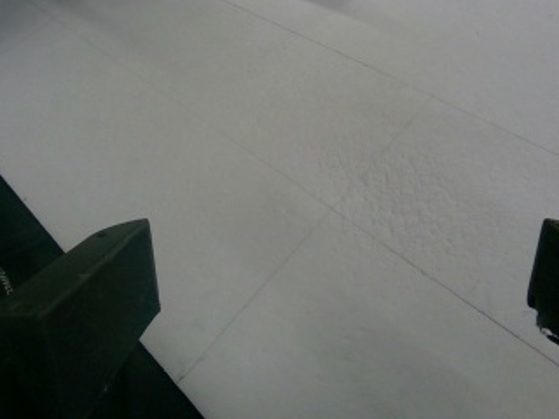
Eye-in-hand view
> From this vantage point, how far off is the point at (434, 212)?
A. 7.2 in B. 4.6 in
A.
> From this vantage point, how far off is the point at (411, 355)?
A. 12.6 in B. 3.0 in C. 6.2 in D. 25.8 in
C.
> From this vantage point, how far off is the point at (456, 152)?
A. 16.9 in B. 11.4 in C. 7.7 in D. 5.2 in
C.
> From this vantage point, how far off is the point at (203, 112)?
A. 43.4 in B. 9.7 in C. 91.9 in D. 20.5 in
B.
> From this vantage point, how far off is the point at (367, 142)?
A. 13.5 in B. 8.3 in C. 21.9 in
B.
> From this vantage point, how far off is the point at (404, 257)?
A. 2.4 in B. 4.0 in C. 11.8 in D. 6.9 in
D.
